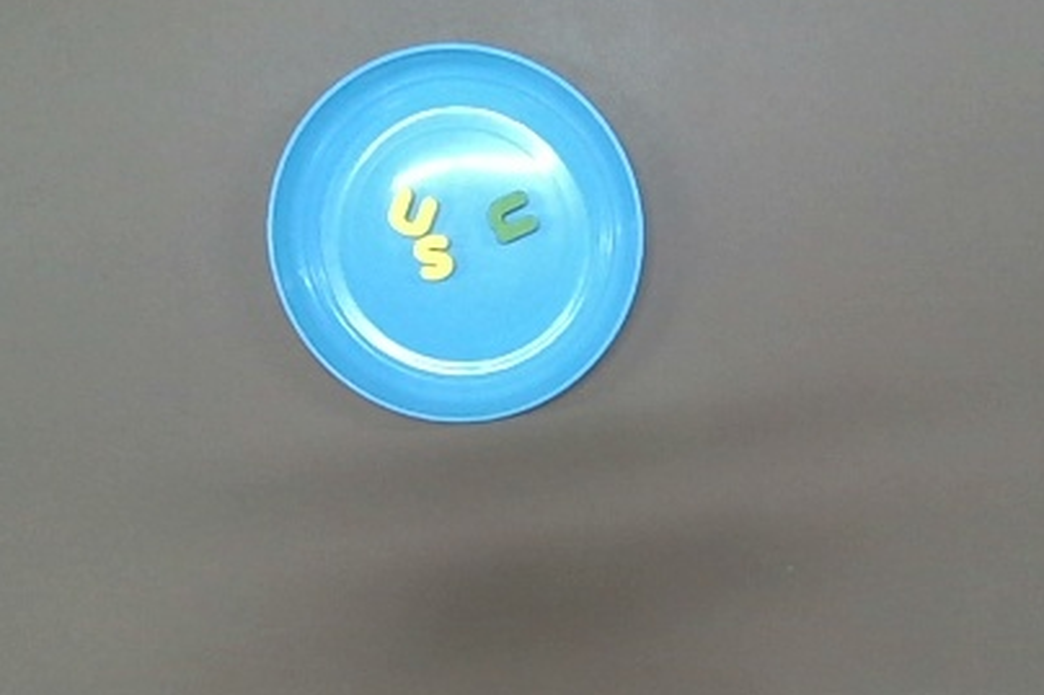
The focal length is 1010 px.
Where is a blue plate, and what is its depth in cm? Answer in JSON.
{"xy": [456, 210], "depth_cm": 54.0}
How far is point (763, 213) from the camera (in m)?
0.55
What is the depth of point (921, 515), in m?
0.58
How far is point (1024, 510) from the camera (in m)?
0.58
